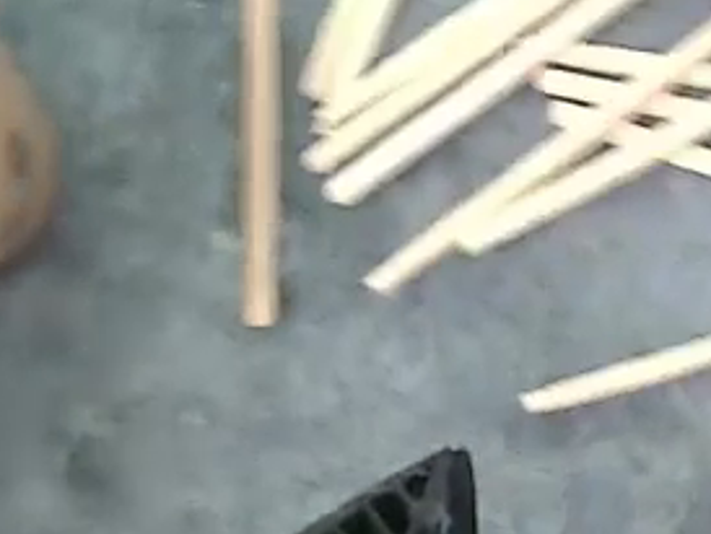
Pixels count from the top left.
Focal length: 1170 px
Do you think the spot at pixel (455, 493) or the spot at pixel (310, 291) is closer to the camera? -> spot at pixel (455, 493)
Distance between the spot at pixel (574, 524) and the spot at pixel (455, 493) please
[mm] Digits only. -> 131
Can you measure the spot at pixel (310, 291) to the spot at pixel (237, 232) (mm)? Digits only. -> 19
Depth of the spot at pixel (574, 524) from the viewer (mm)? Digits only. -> 248
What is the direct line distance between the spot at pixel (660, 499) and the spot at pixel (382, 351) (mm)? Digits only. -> 69
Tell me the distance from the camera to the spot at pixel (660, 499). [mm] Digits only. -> 247
